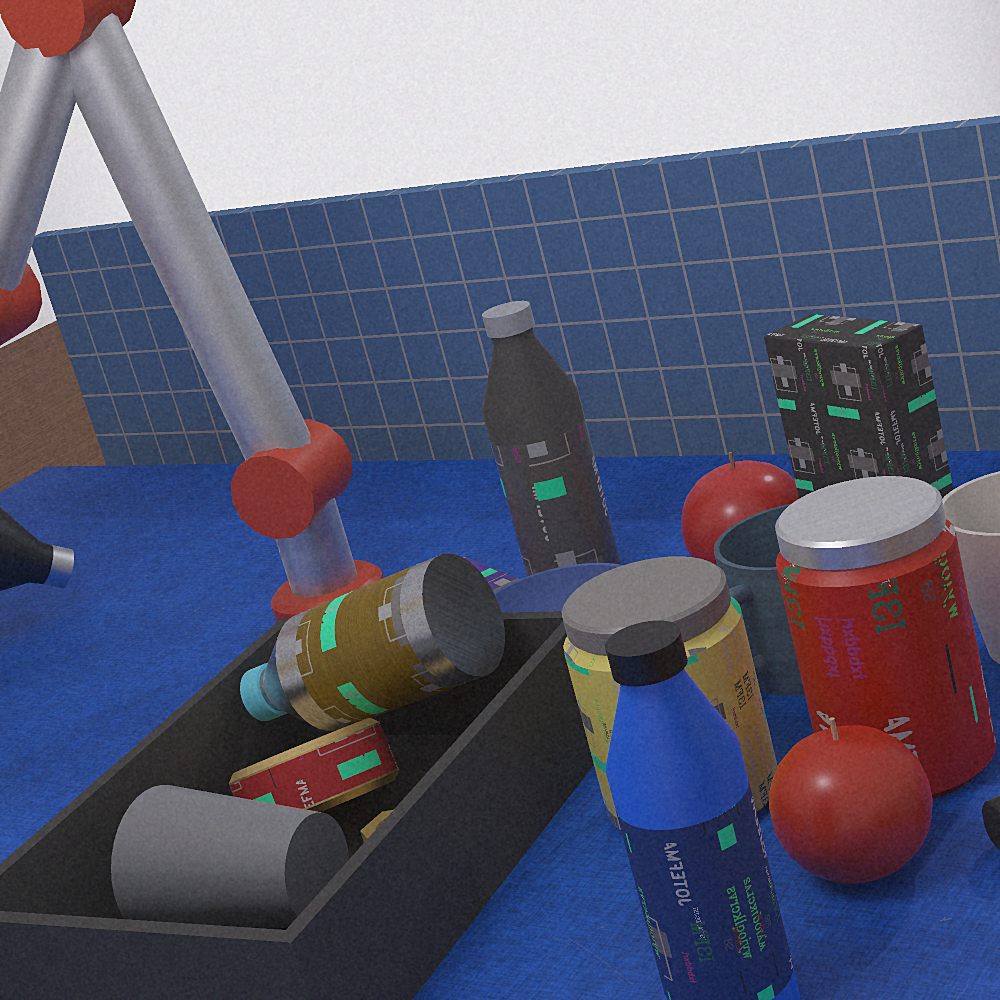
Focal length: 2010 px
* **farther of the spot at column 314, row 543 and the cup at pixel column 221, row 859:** the spot at column 314, row 543
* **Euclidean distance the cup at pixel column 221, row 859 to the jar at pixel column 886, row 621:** 32.7 cm
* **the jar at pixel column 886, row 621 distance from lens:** 90.8 cm
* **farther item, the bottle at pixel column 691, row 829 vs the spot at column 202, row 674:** the spot at column 202, row 674
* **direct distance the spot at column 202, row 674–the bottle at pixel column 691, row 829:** 60.5 cm
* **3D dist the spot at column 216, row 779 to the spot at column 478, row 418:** 63.8 cm
